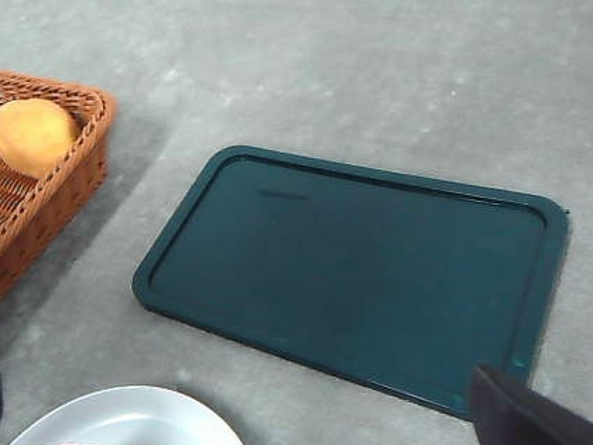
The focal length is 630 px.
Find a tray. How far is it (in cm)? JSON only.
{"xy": [390, 281], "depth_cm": 41.6}
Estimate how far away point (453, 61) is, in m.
0.542
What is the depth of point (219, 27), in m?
0.667
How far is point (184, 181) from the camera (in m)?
0.531
